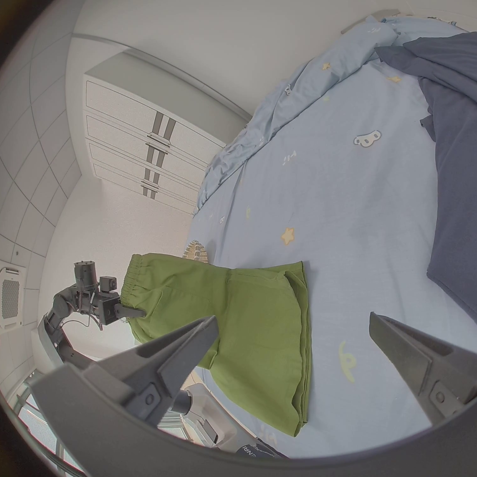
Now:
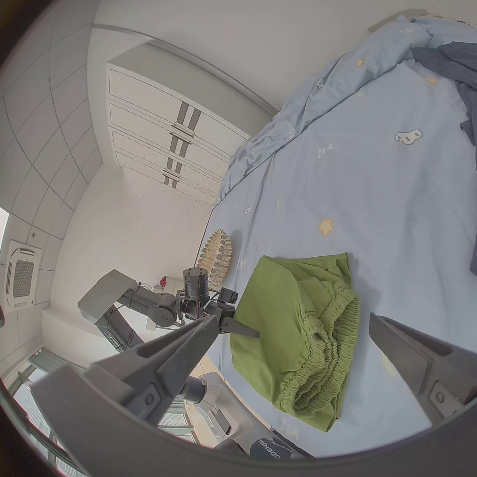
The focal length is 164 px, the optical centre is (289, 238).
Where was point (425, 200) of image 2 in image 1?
[381, 204]
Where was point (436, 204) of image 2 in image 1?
[392, 207]
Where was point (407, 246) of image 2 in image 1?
[363, 252]
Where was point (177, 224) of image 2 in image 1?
[158, 235]
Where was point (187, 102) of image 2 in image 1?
[162, 112]
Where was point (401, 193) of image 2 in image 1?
[358, 197]
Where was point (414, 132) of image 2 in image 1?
[373, 134]
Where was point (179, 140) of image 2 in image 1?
[155, 150]
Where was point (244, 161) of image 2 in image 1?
[219, 170]
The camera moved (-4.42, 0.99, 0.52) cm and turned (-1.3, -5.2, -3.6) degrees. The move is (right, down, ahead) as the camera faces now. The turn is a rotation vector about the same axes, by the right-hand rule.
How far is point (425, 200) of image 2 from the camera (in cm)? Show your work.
Same point in image 1: (381, 204)
Lens distortion: too large to triangulate
Depth by eye ~ 18.6 cm
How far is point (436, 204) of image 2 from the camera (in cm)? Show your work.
Same point in image 1: (392, 207)
Lens distortion: too large to triangulate
Depth by eye ~ 17.2 cm
